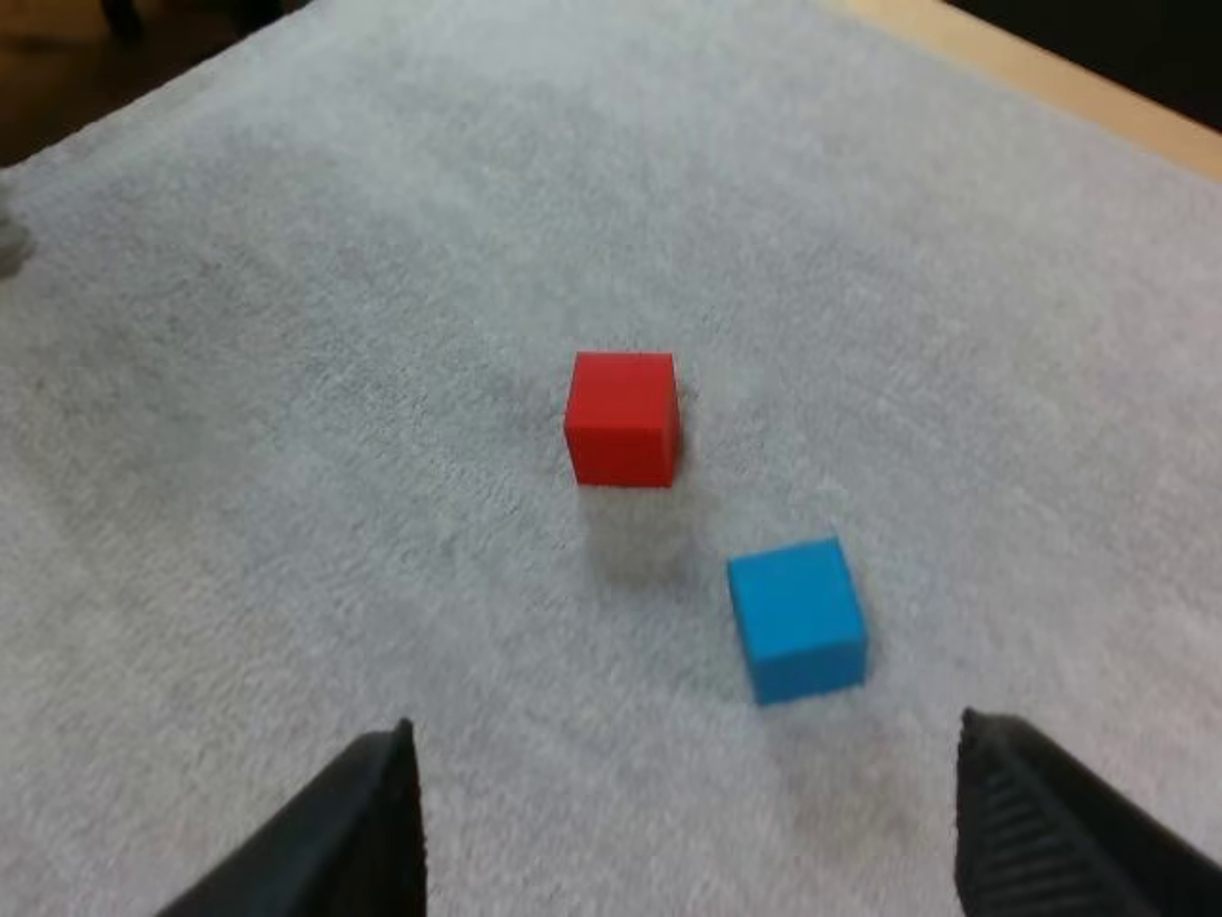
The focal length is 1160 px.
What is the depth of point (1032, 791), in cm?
9.5
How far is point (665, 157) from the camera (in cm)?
59.7
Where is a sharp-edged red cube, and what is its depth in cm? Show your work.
Location: (621, 419)
Endpoints: (622, 354), (622, 486)
Size in the image = 486 − 354 = 132 px
True size ≈ 5.3 cm
Depth = focal length × true size ÷ size in the image = 1160 × 5.3 ÷ 132 = 46.6 cm
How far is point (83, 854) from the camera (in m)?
0.410
